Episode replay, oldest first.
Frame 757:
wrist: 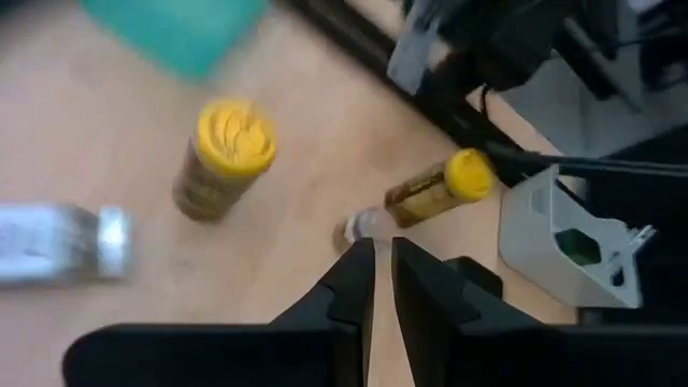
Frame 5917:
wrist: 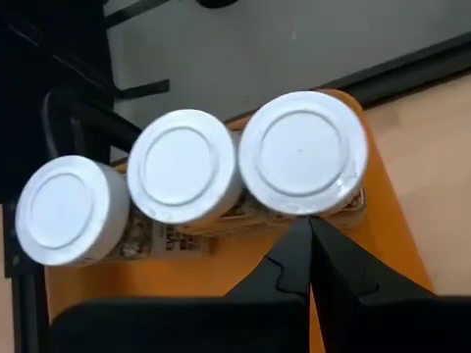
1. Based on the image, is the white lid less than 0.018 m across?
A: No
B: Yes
A: No
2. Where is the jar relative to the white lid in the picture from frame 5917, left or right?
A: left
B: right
A: left
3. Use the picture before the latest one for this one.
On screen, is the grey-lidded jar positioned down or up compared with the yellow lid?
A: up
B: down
B: down
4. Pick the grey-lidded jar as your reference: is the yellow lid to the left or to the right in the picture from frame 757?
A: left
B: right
B: right
